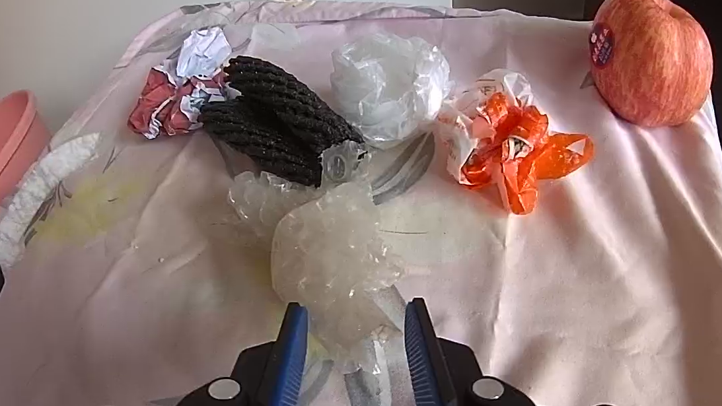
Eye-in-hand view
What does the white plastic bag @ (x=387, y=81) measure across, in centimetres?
5.6 cm
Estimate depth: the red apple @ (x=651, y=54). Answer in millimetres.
154 mm
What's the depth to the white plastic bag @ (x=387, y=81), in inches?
7.1 in
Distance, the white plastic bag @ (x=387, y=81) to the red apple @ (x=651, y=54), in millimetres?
139 mm
